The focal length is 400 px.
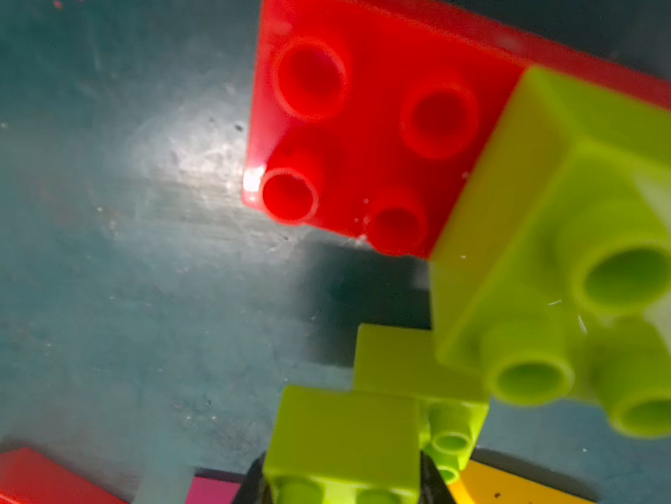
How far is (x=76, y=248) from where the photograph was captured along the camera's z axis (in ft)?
0.330

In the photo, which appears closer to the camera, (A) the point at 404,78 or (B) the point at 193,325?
(A) the point at 404,78

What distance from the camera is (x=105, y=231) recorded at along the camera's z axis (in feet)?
0.315

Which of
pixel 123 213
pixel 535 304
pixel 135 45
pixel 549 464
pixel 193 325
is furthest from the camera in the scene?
pixel 549 464

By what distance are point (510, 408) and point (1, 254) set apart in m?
0.148

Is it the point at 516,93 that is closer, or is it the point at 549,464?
the point at 516,93

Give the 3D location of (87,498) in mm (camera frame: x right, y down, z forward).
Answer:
(-122, 113, 196)

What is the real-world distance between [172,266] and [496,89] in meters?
0.082

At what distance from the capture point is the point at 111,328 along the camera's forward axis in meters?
0.120

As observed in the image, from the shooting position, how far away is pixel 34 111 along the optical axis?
79 millimetres

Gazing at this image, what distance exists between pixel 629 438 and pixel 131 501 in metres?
0.225

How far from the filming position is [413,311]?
101 millimetres

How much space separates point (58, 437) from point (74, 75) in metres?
0.159

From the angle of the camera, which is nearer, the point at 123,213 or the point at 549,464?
the point at 123,213

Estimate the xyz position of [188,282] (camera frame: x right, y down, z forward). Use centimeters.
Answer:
(-3.8, 0.7, 10.4)

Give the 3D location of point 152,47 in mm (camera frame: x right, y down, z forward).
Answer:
(-32, -33, 69)

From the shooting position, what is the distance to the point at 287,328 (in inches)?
4.35

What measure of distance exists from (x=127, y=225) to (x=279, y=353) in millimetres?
52

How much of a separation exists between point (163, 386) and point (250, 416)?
0.031 meters

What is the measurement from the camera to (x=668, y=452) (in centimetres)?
12.6

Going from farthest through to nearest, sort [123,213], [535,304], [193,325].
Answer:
[193,325], [123,213], [535,304]

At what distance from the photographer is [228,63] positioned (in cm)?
6.9

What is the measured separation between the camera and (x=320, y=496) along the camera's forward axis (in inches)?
3.22
